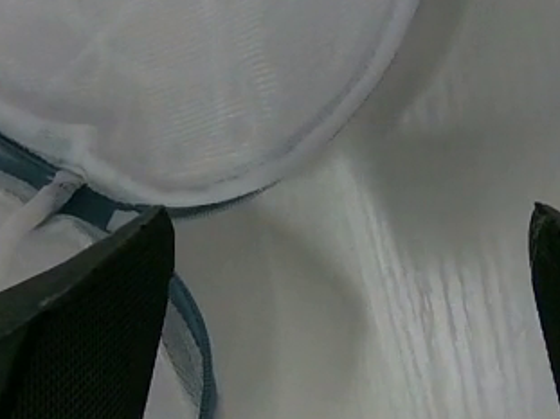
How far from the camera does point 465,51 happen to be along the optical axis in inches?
6.71

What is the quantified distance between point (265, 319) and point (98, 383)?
108 millimetres

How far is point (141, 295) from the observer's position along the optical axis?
5.13 inches

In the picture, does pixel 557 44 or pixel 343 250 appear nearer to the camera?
pixel 557 44

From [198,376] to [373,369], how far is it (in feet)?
0.19

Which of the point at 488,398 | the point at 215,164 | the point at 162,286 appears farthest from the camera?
the point at 215,164

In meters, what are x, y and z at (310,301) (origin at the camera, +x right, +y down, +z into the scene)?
(0.009, 0.026, 0.208)

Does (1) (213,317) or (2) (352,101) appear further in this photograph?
(1) (213,317)

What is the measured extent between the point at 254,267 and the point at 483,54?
0.303 ft

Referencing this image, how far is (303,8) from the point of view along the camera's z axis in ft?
0.62

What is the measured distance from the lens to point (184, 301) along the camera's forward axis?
22.8 cm

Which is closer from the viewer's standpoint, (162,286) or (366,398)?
(162,286)

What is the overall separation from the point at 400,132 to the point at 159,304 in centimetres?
7.9

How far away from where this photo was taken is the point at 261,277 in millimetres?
215

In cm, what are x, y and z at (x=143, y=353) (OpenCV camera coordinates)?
(-2.4, 2.5, 13.3)

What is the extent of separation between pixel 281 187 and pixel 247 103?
0.087ft

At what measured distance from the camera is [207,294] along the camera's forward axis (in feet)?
0.74

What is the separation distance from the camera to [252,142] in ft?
0.68

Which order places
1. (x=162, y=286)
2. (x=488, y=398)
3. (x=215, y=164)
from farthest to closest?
(x=215, y=164) → (x=488, y=398) → (x=162, y=286)

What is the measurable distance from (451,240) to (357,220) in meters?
0.03

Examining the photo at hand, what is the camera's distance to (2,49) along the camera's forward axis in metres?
0.24

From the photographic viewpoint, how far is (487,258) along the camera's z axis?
179 mm

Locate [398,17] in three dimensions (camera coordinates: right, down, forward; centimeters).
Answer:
(3.1, -5.0, 17.7)
